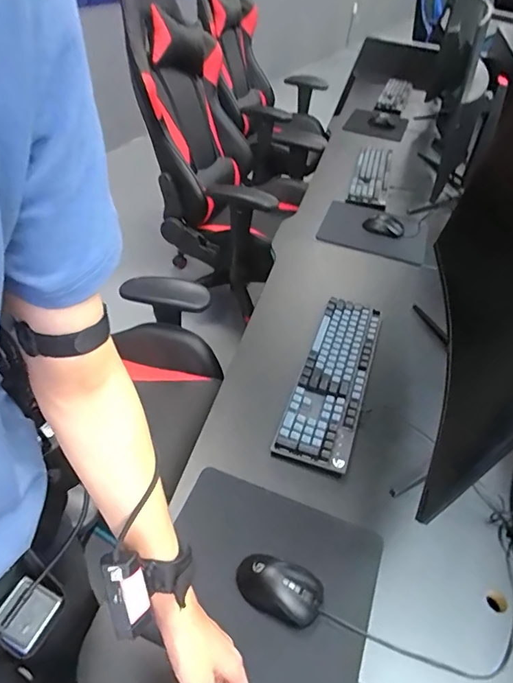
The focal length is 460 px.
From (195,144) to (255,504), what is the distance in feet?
4.724

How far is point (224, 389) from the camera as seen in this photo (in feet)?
4.109

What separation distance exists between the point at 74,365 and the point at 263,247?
1.485m

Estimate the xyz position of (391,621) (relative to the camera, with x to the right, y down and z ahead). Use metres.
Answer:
(0.182, 0.378, 0.618)

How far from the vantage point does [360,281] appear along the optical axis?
1244 millimetres

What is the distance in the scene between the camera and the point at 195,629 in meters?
0.465

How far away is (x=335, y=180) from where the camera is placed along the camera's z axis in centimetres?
158.3

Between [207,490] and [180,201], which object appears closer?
[207,490]

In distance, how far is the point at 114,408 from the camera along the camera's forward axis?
397 millimetres

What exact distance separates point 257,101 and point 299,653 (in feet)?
7.728

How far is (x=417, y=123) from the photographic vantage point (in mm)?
2063

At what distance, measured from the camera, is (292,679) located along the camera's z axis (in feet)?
1.861

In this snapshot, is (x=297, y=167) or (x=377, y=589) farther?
(x=297, y=167)

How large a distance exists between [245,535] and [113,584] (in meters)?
0.326

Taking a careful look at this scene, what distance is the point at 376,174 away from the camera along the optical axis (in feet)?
5.064

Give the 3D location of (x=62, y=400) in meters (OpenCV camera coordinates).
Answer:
(-0.161, 0.049, 0.383)

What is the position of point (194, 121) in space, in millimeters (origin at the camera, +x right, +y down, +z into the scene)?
(-232, -819, 1723)

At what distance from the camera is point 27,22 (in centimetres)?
20.9

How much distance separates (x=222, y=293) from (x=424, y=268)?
3.512 feet

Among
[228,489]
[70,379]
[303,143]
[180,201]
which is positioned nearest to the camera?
[70,379]

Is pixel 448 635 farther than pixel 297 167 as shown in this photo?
No

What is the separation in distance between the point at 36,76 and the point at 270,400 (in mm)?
1058

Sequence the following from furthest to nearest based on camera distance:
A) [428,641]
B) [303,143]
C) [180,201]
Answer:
[303,143] > [180,201] > [428,641]
